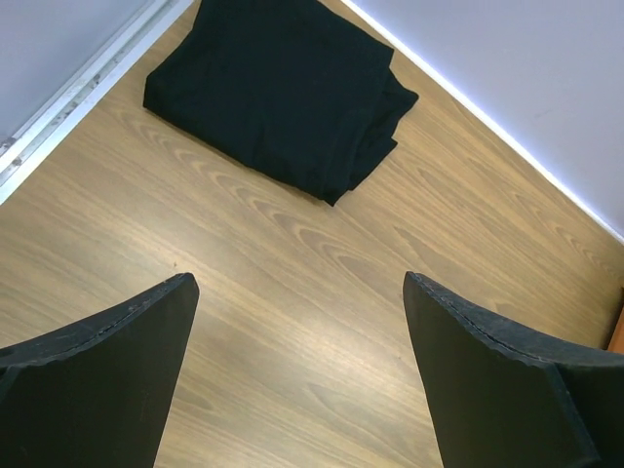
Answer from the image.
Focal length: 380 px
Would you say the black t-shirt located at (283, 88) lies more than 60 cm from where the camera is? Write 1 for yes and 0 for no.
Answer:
0
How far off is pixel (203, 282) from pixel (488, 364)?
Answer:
Somewhere around 36.1 cm.
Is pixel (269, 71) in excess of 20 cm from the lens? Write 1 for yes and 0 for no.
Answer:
1
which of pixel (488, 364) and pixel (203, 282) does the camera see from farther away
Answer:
Pixel (203, 282).
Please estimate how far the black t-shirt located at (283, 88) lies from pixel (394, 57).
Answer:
They're about 20.0 cm apart.
